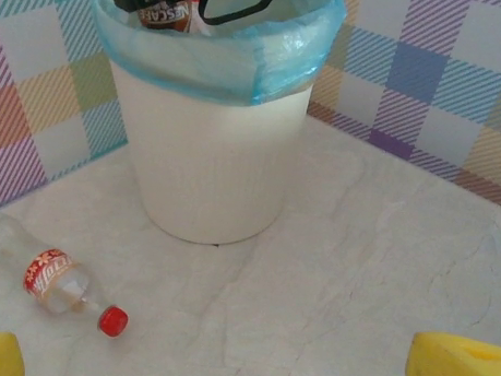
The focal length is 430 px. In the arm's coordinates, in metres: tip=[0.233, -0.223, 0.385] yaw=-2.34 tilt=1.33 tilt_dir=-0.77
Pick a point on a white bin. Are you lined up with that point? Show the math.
White bin: at (213, 162)
Where the gripper would land if lowered straight down: below the picture
Error right in the picture ≈ 0.006 m
Error up in the picture ≈ 0.348 m
Picture right, in the arm's axes = (cos(yaw), sin(yaw)) = (cos(-2.34), sin(-2.34)) = (-0.696, -0.718)
Picture up, in the arm's axes = (-sin(yaw), cos(yaw)) = (0.718, -0.696)
Move = error right · picture right + error up · picture up = 0.006 · (-0.696, -0.718) + 0.348 · (0.718, -0.696) = (0.246, -0.247) m
New position = tip + move = (0.233, -0.223) + (0.246, -0.247) = (0.479, -0.470) m
Length of the move = √(0.246² + (-0.247)²) = 0.349 m
Lined up (within 0.02 m)? 0.349 ≥ 0.02, so no
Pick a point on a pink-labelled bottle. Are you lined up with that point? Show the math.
Pink-labelled bottle: at (58, 282)
Where the gripper would land if lowered straight down: below the picture
Error right in the picture ≈ -0.169 m
Error up in the picture ≈ 0.259 m
Picture right, in the arm's axes = (cos(yaw), sin(yaw)) = (cos(-2.34), sin(-2.34)) = (-0.696, -0.718)
Picture up, in the arm's axes = (-sin(yaw), cos(yaw)) = (0.718, -0.696)
Move = error right · picture right + error up · picture up = -0.169 · (-0.696, -0.718) + 0.259 · (0.718, -0.696) = (0.304, -0.059) m
New position = tip + move = (0.233, -0.223) + (0.304, -0.059) = (0.537, -0.282) m
Length of the move = √(0.304² + (-0.059)²) = 0.310 m
Lined up (within 0.02 m)? 0.310 ≥ 0.02, so no
